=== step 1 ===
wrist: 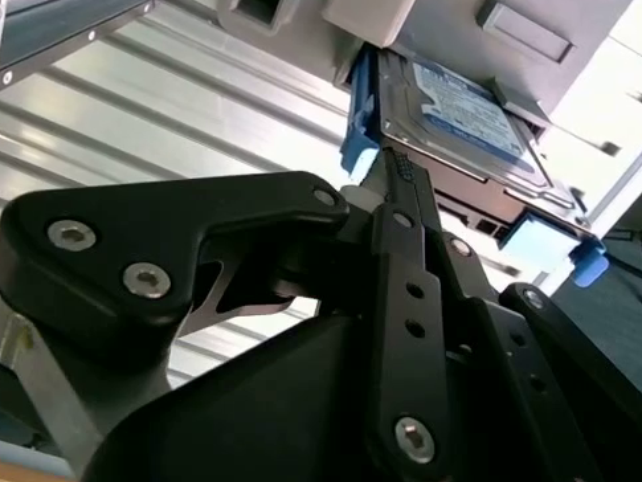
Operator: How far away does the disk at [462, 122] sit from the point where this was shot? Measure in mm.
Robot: 238
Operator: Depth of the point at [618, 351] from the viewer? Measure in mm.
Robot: 1530
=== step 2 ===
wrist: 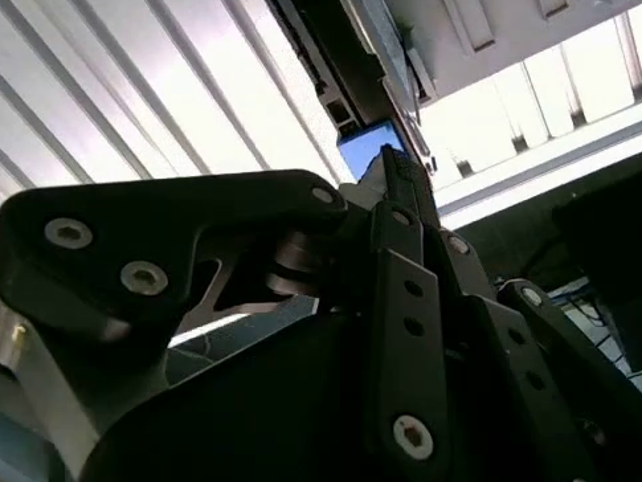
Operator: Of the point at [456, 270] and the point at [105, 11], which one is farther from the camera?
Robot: point at [105, 11]
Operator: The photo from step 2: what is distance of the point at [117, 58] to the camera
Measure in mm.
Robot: 327
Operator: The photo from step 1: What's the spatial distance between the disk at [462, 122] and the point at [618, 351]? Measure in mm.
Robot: 1588
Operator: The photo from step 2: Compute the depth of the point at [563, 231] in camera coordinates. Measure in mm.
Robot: 1252
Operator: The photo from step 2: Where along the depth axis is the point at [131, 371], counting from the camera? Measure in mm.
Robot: 76
